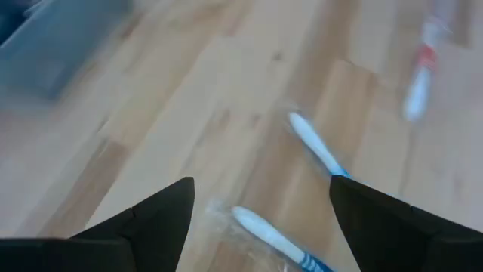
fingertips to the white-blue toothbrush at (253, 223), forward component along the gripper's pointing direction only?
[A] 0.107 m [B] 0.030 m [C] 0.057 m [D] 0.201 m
[C]
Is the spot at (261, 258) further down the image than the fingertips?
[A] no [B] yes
[B]
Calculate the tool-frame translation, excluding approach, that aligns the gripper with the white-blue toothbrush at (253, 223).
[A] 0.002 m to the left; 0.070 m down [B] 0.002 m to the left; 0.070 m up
[A]
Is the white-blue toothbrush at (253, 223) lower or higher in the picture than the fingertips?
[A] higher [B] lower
[B]
